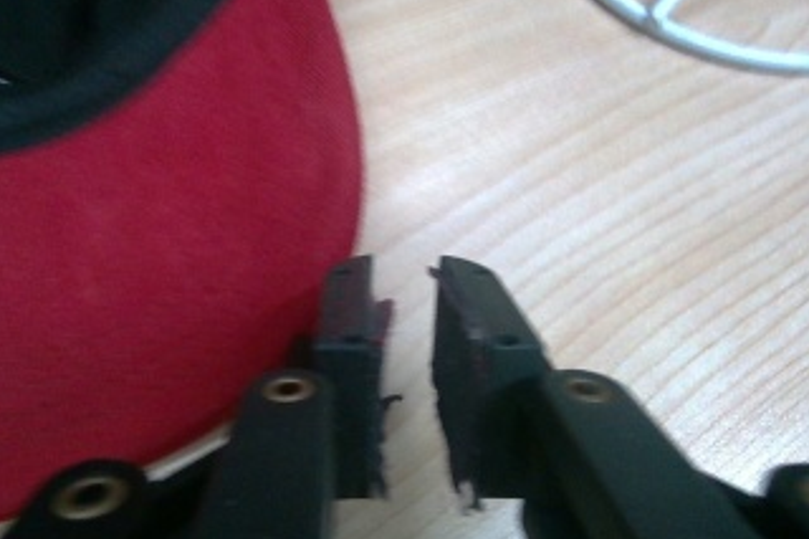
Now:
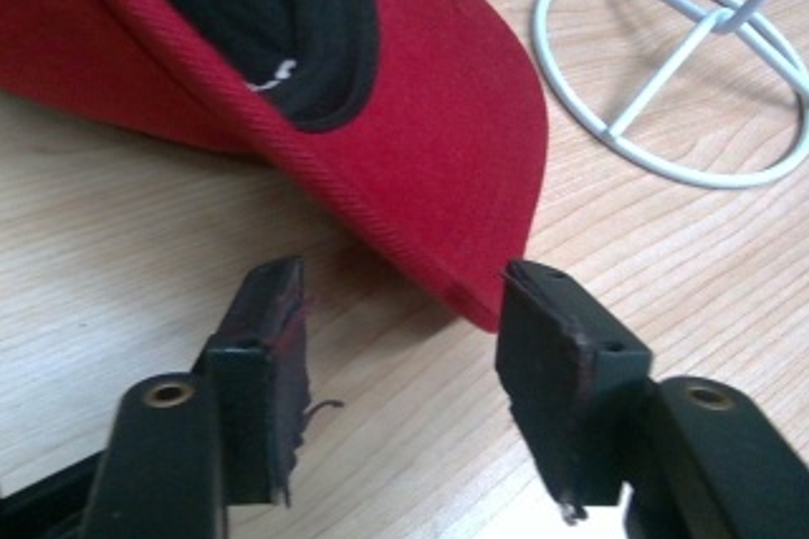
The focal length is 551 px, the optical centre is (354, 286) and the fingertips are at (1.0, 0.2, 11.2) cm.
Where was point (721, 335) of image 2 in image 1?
out of view
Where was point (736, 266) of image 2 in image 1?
out of view
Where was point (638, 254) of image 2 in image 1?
[701, 154]
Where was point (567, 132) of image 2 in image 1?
[599, 26]
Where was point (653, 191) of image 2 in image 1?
[715, 82]
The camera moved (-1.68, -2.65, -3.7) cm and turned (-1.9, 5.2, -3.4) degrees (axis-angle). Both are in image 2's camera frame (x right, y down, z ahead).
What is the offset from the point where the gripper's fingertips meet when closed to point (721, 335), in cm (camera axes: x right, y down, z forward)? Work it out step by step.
In image 1: out of view, so can't triangulate
Depth by eye ≈ 19.4 cm
Right of the camera ≈ 13.1 cm
Down from the camera ≈ 1.7 cm
Offset = (right, down, depth) − fingertips = (13.1, 1.7, 19.4) − (1.0, 0.2, 11.2) = (12.1, 1.5, 8.2) cm
Would closing now pinch that exact spot? no
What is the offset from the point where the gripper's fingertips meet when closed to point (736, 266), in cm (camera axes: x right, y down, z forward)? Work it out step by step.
In image 1: out of view, so can't triangulate
Depth by eye ≈ 20.8 cm
Right of the camera ≈ 14.6 cm
Down from the camera ≈ -0.7 cm
Offset = (right, down, depth) − fingertips = (14.6, -0.7, 20.8) − (1.0, 0.2, 11.2) = (13.6, -0.9, 9.6) cm
Would closing now pinch that exact spot? no
